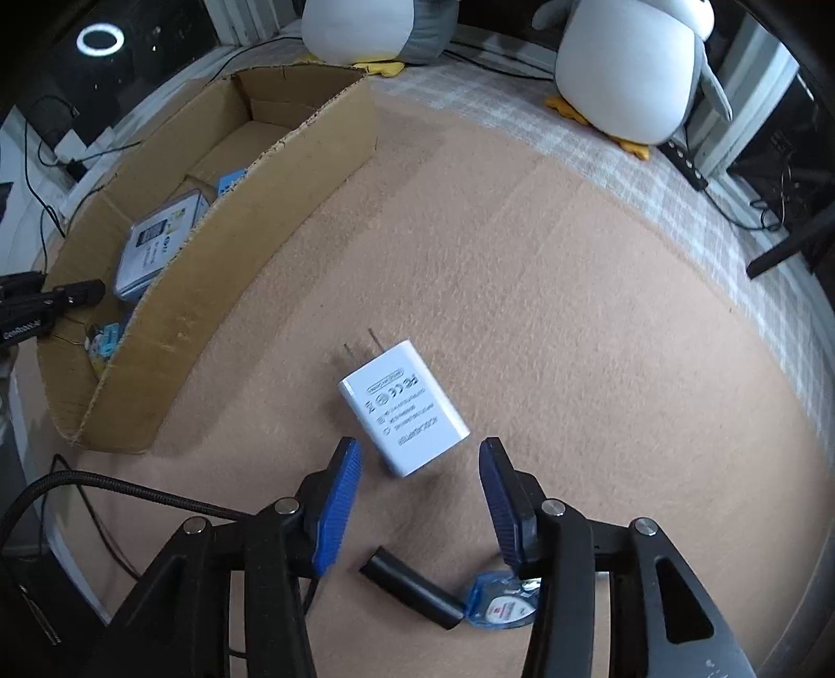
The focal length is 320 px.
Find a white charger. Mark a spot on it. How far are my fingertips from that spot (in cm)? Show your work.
Where the fingertips would meet: pixel (421, 451), depth: about 12.9 cm
White charger: pixel (392, 394), depth: about 12.3 cm
Ahead = object depth - fingertip depth = 12.3 - 12.9 = -0.6 cm
Right of the fingertips: about -1.1 cm
Down from the fingertips: about -2.4 cm
Total distance = sqrt(ahead^2 + right^2 + down^2) = sqrt((-0.6)^2 + (-1.1)^2 + (-2.4)^2) = 2.7 cm
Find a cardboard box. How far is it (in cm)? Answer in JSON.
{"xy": [297, 140], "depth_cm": 11.6}
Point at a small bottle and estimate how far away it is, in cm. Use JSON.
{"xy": [500, 601], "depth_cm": 10.8}
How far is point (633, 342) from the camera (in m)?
0.152
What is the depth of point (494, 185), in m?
0.179
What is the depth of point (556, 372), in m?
0.149
